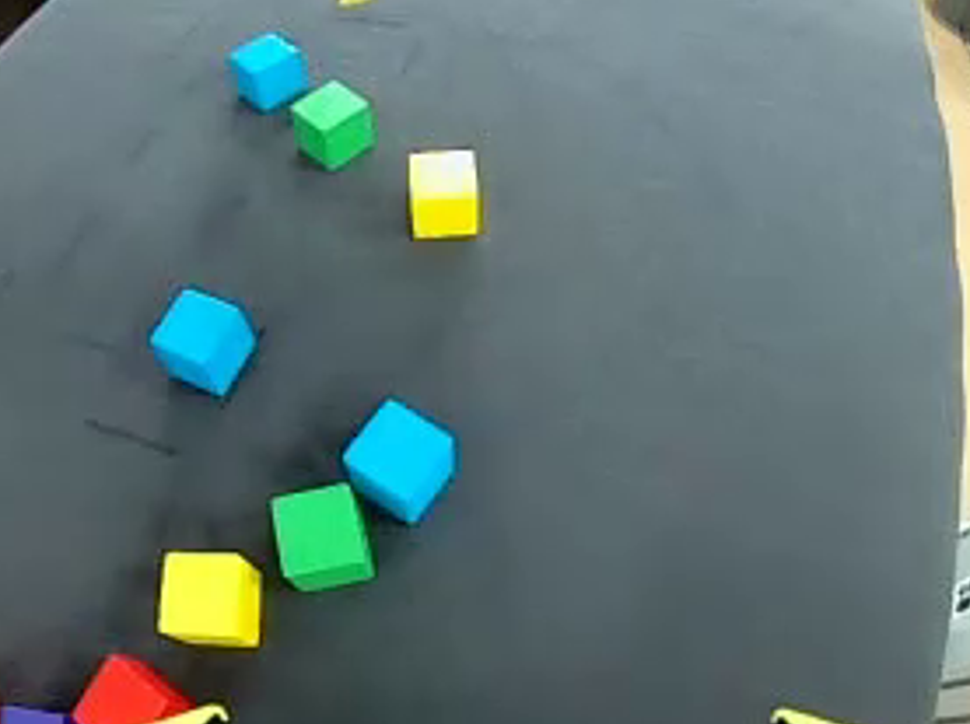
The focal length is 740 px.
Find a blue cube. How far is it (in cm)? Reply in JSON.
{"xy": [404, 456], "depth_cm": 26.7}
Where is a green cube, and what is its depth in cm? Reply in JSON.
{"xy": [316, 522], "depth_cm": 25.7}
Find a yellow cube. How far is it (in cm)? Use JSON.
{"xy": [208, 592], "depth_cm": 24.5}
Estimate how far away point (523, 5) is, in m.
0.421
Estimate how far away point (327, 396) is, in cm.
30.9
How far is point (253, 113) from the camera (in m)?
0.375
